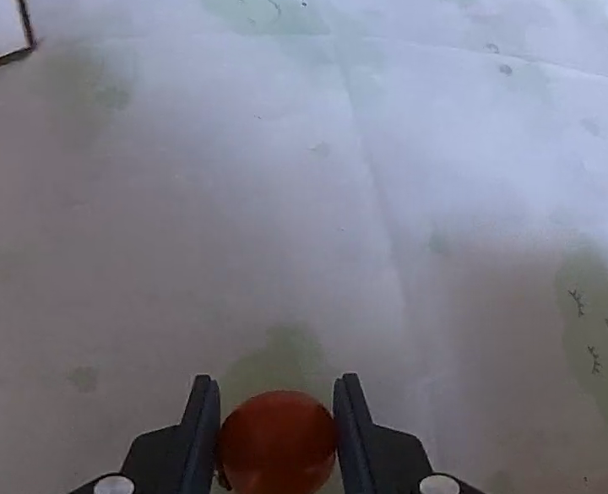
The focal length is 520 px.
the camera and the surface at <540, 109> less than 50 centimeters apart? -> Yes
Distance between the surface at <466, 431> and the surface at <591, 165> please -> Around 14.3 centimeters
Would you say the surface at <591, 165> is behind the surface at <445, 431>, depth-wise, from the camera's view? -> Yes
